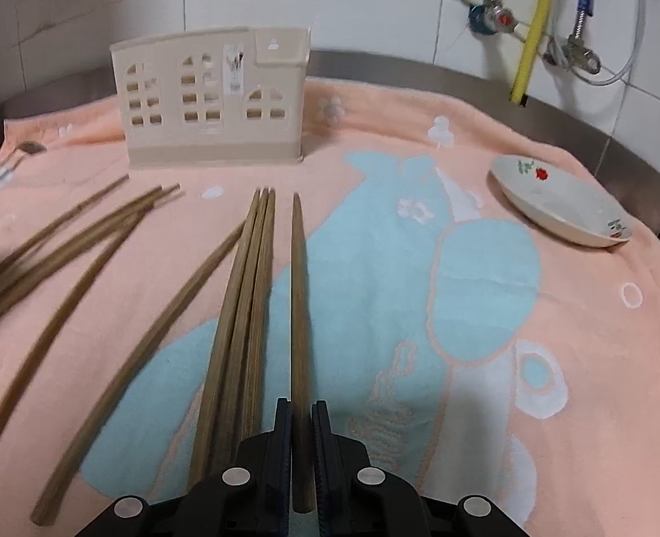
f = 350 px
> Is the point at (355, 81) nearer to the camera than the point at (303, 343), or the other way round? Reply in plain English.
The point at (303, 343), I think.
> Quick sanity check: the point at (233, 182) more than 18 cm out from the camera?
yes
> What's the straight distance from the point at (54, 164) over to the point at (233, 182)? Reply in plain English.
~28.6 cm
> Range to the point at (418, 436)? Reply in plain English.
About 13.4 cm.
> i need the depth for the point at (139, 462)
Reply in plain English.
The depth is 10.8 cm.
> Which is further into the scene, the point at (54, 164) or the point at (259, 400)? Reply in plain English.
The point at (54, 164) is deeper.
> Using depth, how far is the point at (259, 400) from the point at (303, 343)? Reply in plain English.
Estimated: 3.7 cm.
